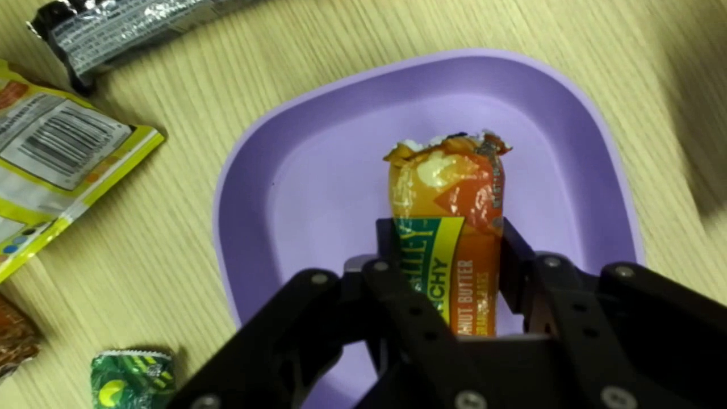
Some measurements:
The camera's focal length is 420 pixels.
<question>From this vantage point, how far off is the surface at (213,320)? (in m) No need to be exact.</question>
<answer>0.24 meters</answer>
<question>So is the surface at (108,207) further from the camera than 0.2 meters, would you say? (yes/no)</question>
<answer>yes</answer>
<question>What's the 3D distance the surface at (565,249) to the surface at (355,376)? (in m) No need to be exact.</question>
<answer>0.13 meters</answer>
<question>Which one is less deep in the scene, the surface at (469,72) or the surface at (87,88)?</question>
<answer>the surface at (469,72)</answer>
